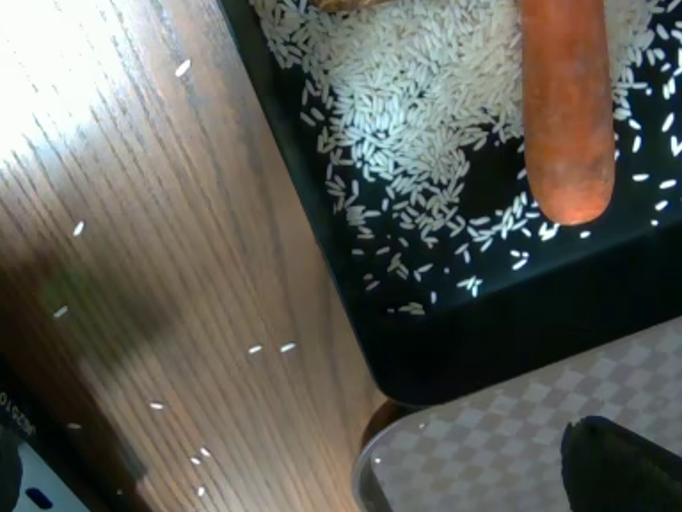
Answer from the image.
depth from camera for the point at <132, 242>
21.5cm.
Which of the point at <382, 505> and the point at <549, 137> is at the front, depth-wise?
The point at <549, 137>.
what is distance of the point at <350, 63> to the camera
19.3cm.
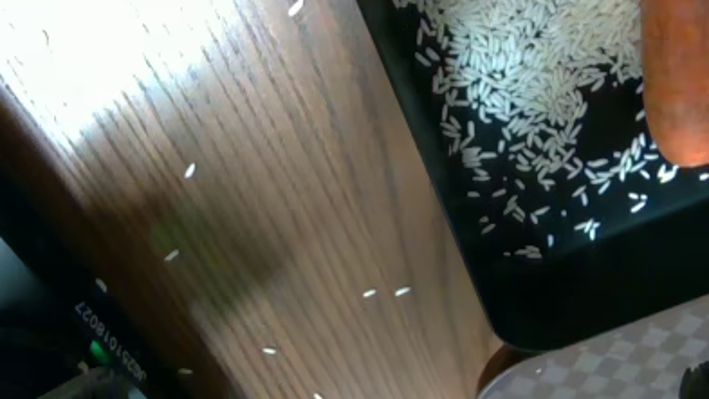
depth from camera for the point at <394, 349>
27.7cm.
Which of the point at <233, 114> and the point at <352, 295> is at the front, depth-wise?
The point at <233, 114>.
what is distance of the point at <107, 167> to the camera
21.9cm.
